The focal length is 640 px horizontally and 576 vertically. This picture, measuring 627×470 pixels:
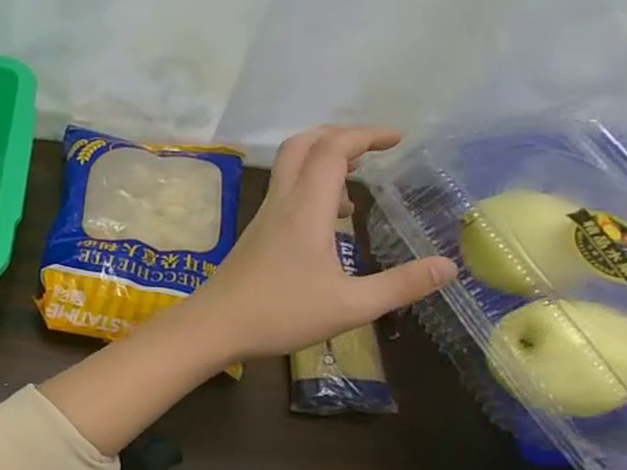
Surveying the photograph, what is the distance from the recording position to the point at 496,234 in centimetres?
37.5

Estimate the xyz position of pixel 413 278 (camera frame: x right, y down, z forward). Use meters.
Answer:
(0.049, 0.026, 0.360)

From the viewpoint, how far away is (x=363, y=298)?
0.351 meters

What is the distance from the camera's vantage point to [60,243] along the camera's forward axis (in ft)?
1.598

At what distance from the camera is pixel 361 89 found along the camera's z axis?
0.661 meters

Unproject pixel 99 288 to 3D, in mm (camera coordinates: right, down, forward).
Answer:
(-164, 45, 475)

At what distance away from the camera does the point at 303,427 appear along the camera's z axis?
1.736 ft

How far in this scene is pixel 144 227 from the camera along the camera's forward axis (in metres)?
0.542

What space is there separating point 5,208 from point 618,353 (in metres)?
0.384

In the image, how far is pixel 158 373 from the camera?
12.49 inches

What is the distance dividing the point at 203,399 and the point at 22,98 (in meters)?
0.317

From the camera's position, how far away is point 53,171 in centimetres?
57.1

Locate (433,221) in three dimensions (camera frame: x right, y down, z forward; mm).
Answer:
(64, -8, 400)

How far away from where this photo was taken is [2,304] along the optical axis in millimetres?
486
